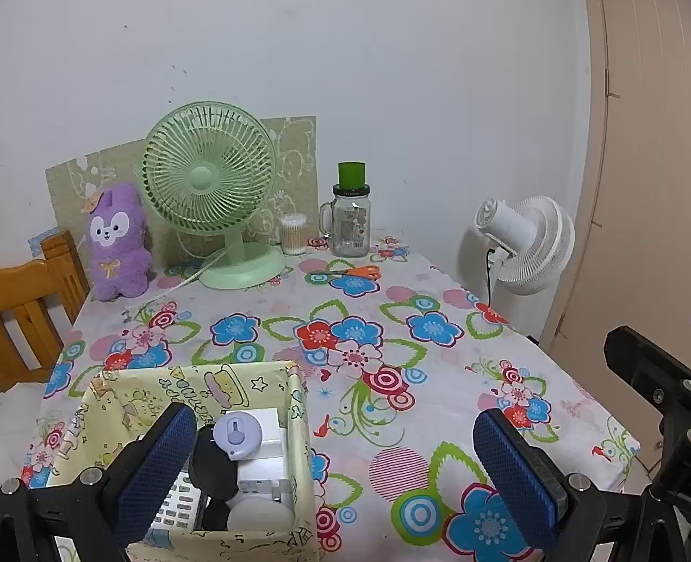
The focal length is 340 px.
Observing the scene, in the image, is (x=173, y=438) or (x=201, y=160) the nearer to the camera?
(x=173, y=438)

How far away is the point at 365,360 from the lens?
41.4cm

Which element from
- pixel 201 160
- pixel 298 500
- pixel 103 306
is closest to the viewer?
pixel 298 500

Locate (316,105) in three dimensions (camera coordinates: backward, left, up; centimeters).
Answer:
(-65.1, 5.9, 38.1)

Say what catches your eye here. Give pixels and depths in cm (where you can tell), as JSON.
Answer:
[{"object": "round lilac gadget", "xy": [237, 434], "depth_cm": 22.7}, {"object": "white disc", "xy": [258, 515], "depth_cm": 20.7}, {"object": "mint-green ribbed fan", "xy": [209, 174], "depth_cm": 43.2}, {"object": "keypad remote", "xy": [177, 503], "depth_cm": 20.5}, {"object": "glass mug-jar", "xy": [350, 226]}, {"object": "fluffy purple plush", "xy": [117, 242], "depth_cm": 51.6}]

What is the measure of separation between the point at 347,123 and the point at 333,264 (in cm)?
32.9

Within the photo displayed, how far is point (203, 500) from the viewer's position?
21.8 centimetres

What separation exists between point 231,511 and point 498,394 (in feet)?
1.04

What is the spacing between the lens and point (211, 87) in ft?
1.81

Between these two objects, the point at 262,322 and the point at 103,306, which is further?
the point at 103,306

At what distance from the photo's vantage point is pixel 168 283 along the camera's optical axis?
1.968 ft

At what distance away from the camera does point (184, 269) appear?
2.134ft

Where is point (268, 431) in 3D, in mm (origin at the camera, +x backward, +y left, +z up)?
(-247, 62, -121)

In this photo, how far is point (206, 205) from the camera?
18.22 inches

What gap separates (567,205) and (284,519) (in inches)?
54.75

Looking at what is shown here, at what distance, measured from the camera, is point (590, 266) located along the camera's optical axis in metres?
1.07

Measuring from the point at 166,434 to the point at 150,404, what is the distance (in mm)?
234

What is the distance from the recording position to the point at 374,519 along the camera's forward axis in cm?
23.0
